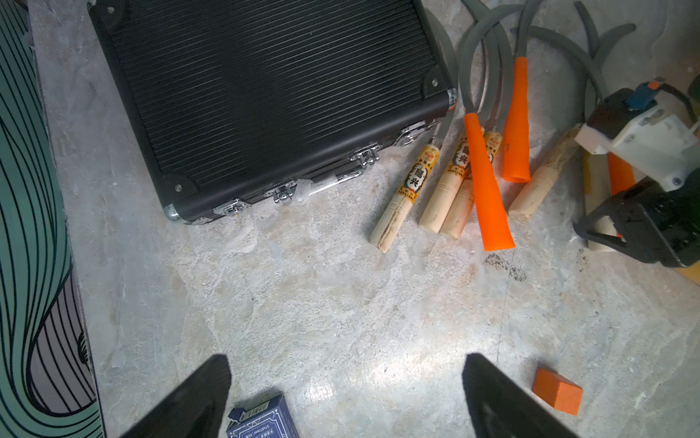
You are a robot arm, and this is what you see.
### Approach-axis distance from fingertips to the small orange cube, please. No need to be exact.
The fingertips would draw even with the small orange cube after a forward move of 10 centimetres.

### What move in the gripper's own frame would carry the fingertips to the black ribbed latched case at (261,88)? No need to be exact.
The fingertips will meet the black ribbed latched case after a gripper-frame move of 8 centimetres left, 9 centimetres up and 19 centimetres forward.

### Relative to the TCP, is the small orange cube off to the right? Reply YES or NO.
YES.

### Looking at the wrist feed, should the fingers be moved up or down to point at the small orange cube?
Judging by the wrist camera, the tool tip reaches alignment with the small orange cube by moving down.

